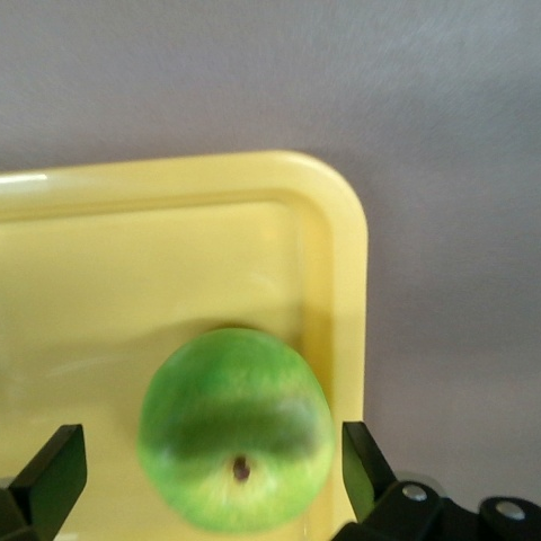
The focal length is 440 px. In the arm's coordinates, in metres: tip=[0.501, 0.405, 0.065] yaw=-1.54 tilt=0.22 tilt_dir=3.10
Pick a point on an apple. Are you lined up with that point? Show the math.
Apple: pixel (237, 443)
Where the gripper would land: (213, 431)
Gap right in the picture ≈ 0.008 m
Gap up in the picture ≈ -0.001 m
Picture right, in the arm's axes = (cos(yaw), sin(yaw)) = (cos(-1.54), sin(-1.54)) = (0.031, -1.000)
Picture up, in the arm's axes = (-sin(yaw), cos(yaw)) = (1.000, 0.031)
Move = gap right * picture right + gap up * picture up = 0.008 * (0.031, -1.000) + (-0.001) * (1.000, 0.031) = (-0.001, -0.008) m
New position = tip + move = (0.501, 0.405) + (-0.001, -0.008) = (0.500, 0.397) m
Distance to move = sqrt((-0.001)^2 + (-0.008)^2) = 0.008 m
Lined up (within 0.02 m)? 0.008 < 0.02, so yes
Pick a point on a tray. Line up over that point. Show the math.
Tray: pixel (106, 182)
Where the gripper would land: (213, 431)
Gap right in the picture ≈ -0.041 m
Gap up in the picture ≈ 0.088 m
Picture right, in the arm's axes = (cos(yaw), sin(yaw)) = (cos(-1.54), sin(-1.54)) = (0.031, -1.000)
Picture up, in the arm's axes = (-sin(yaw), cos(yaw)) = (1.000, 0.031)
Move = gap right * picture right + gap up * picture up = -0.041 * (0.031, -1.000) + 0.088 * (1.000, 0.031) = (0.087, 0.044) m
New position = tip + move = (0.501, 0.405) + (0.087, 0.044) = (0.588, 0.449) m
Distance to move = sqrt(0.087^2 + 0.044^2) = 0.097 m
Lined up before the move (within 0.02 m)? 0.097 >= 0.02, so no
